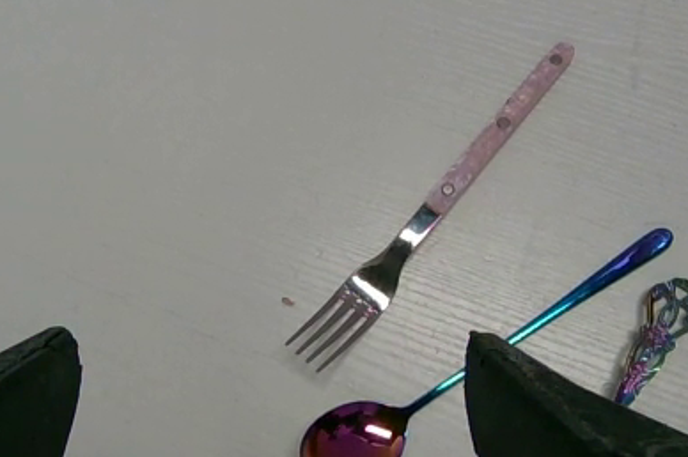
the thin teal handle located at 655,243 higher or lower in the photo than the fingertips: higher
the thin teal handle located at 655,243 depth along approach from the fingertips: 141 mm
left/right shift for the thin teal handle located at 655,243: 179 mm to the right
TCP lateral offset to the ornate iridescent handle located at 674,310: 183 mm to the right
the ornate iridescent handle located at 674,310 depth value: 324 mm
